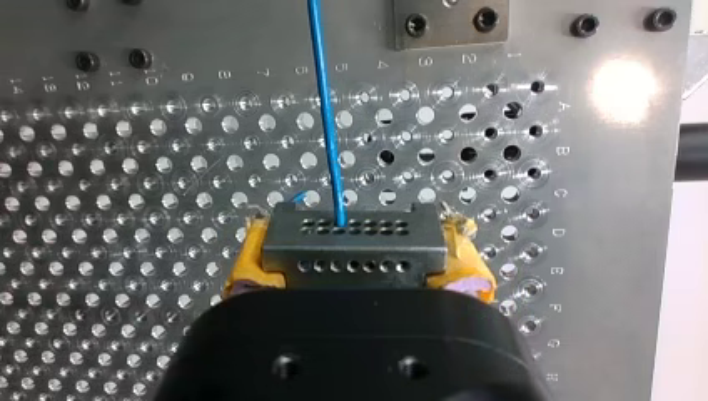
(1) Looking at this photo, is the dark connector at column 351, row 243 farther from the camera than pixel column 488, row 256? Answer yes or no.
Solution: no
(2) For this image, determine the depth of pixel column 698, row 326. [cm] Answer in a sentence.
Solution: Pixel column 698, row 326 lies at roughly 26.6 centimeters from the camera.
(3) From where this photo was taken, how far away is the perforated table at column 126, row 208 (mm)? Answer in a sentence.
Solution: From where the picture was taken, the perforated table at column 126, row 208 is about 286 millimeters away.
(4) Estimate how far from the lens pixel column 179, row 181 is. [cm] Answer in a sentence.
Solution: Relative to the camera, pixel column 179, row 181 sits at a depth of 27.7 centimeters.
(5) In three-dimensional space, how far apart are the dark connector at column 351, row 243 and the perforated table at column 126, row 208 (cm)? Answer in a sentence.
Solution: A straight line from the dark connector at column 351, row 243 to the perforated table at column 126, row 208 would be 21.1 centimeters long.
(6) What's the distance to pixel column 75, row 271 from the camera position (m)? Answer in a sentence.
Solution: Along the camera's viewing axis, pixel column 75, row 271 is 0.303 meters out.
